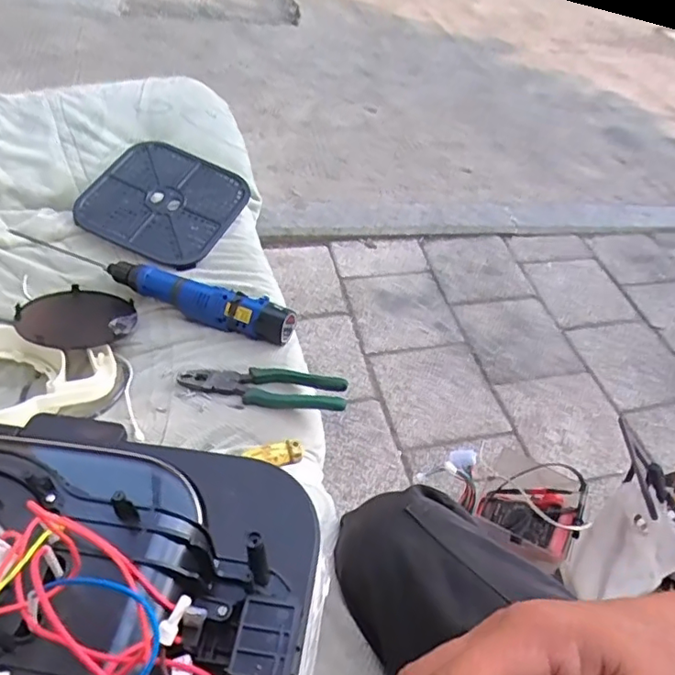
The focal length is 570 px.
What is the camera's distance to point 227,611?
320 millimetres

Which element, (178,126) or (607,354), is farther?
(607,354)

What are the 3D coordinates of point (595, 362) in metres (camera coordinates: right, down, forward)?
(0.585, 0.057, 1.283)

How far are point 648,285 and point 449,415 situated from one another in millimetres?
770

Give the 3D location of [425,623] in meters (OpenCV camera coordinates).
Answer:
(0.067, 0.217, 0.431)

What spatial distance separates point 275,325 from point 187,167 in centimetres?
34.0

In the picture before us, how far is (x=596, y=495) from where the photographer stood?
3.520 ft

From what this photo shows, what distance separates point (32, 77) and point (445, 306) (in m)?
1.371

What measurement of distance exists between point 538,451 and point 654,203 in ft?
3.497

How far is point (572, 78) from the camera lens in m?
1.998

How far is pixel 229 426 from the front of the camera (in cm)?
65.0

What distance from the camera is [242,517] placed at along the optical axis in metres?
0.383

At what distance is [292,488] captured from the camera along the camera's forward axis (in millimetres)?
408

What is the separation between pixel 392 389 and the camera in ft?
3.864

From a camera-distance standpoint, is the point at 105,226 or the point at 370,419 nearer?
the point at 105,226

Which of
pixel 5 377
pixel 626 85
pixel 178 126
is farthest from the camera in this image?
pixel 626 85

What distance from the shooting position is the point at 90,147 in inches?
35.15

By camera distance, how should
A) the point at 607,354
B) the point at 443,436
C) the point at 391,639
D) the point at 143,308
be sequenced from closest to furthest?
1. the point at 391,639
2. the point at 143,308
3. the point at 443,436
4. the point at 607,354

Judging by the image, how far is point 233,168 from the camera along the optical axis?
896 millimetres

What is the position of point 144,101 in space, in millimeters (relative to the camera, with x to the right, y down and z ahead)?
(-320, -391, 939)

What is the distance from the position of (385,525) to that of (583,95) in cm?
190.3

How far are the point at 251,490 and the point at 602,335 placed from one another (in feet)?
3.877
